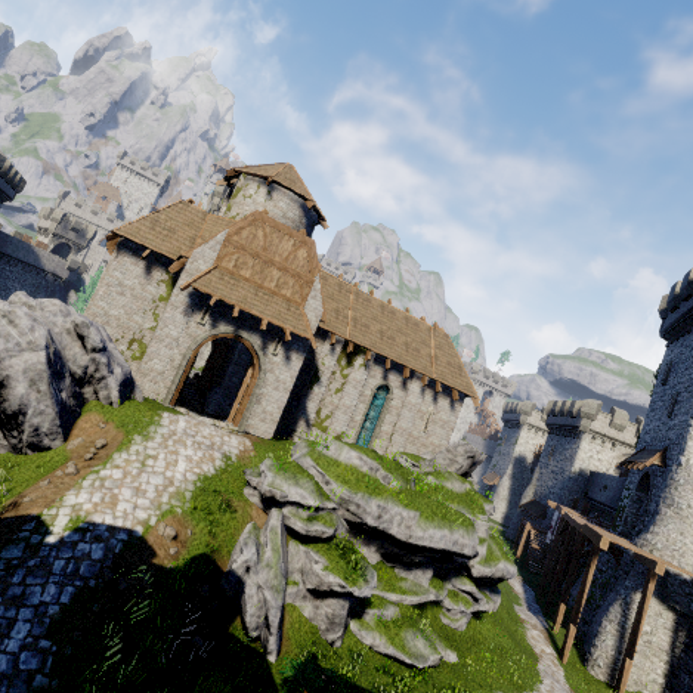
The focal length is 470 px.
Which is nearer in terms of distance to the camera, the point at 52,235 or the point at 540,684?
the point at 540,684

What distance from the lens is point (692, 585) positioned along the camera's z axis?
23.3 metres

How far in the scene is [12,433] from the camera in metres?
14.7

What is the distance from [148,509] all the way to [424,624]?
35.9 ft

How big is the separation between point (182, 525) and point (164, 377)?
7.64 m

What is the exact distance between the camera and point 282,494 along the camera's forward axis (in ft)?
48.8

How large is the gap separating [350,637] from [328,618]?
134 centimetres

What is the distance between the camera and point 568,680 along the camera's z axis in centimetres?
2204

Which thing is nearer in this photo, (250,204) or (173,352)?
(173,352)

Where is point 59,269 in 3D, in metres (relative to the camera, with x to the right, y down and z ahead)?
(-42.01, -11.28, 65.77)

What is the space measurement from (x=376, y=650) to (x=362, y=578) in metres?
2.79

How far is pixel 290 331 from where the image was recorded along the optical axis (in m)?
21.3

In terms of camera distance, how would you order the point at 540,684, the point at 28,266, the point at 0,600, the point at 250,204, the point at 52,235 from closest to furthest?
the point at 0,600 < the point at 540,684 < the point at 250,204 < the point at 28,266 < the point at 52,235

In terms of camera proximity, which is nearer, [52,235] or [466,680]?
[466,680]

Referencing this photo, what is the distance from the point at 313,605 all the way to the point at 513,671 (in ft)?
30.7

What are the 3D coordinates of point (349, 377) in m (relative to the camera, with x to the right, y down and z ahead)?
(0.06, 1.61, 25.87)

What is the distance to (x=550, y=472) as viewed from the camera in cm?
5612

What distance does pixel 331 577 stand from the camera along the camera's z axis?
47.4ft

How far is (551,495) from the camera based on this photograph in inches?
2109

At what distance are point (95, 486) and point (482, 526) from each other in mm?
16679

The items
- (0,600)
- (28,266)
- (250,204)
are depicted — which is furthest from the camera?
(28,266)

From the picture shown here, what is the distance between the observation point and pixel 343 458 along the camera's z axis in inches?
698

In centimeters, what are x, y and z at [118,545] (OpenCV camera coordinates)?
(-552, 477, 1138)
